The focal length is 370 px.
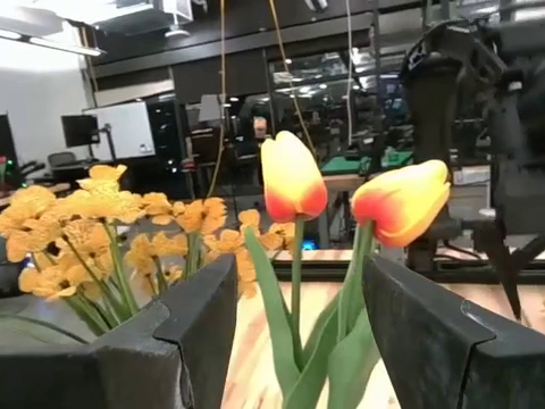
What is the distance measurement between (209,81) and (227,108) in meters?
0.441

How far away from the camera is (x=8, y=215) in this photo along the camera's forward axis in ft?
0.677

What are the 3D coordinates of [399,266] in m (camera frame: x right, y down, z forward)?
(0.033, 0.016, 0.095)

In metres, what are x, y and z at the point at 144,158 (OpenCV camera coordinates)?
(-1.843, -0.661, 5.265)

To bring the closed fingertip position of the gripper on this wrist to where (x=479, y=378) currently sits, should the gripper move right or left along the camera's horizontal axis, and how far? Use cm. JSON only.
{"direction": "right", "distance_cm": 2.4}

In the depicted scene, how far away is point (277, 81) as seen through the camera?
473.2 cm

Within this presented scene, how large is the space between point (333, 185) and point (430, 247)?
4.263 feet

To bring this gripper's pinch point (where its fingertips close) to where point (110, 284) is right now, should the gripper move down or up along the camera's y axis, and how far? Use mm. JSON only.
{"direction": "down", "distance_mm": 31}

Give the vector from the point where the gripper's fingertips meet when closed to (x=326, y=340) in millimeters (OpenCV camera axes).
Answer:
(18, 45, 67)

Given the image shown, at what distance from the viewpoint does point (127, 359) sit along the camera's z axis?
4.1cm

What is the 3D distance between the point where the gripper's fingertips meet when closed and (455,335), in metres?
0.052

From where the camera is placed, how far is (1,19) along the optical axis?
3566 millimetres

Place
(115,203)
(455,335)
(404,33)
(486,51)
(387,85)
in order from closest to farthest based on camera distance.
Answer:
(455,335), (115,203), (486,51), (387,85), (404,33)

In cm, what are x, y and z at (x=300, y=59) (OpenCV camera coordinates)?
(34.6, -181.5, 462.6)

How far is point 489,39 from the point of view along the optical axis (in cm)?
35.4

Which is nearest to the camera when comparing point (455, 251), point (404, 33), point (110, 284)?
point (110, 284)

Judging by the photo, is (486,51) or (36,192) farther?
(486,51)

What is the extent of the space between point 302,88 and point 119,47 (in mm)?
2601

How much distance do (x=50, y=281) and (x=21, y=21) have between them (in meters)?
4.689

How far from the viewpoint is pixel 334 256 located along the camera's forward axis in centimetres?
89.8

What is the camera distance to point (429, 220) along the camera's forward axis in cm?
16.7

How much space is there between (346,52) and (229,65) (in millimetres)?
1498

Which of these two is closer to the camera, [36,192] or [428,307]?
[428,307]

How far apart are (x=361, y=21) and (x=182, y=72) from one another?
238.2 centimetres

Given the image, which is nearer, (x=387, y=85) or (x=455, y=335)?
(x=455, y=335)

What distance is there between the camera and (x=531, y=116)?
304 millimetres

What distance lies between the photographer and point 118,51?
503.1cm
